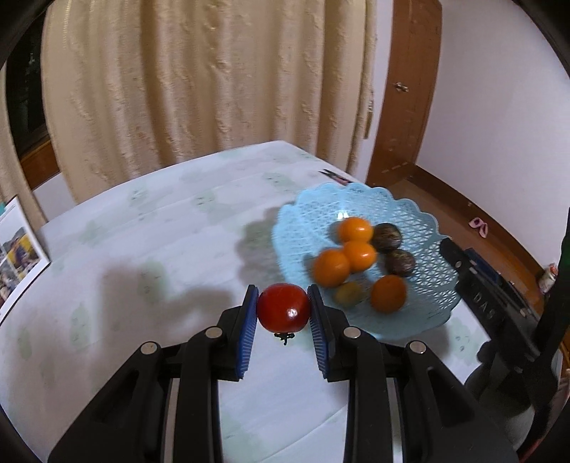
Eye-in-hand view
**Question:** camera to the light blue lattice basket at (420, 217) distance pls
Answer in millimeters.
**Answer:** 252 millimeters

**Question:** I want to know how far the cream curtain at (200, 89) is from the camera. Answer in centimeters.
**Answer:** 51 centimeters

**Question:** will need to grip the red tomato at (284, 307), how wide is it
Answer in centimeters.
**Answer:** 3 centimeters

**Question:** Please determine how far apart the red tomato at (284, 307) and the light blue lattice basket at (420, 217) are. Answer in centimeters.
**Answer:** 24 centimeters

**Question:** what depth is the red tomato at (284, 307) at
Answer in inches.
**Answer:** 4 inches

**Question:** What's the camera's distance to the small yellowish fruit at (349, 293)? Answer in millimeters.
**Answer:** 202 millimeters

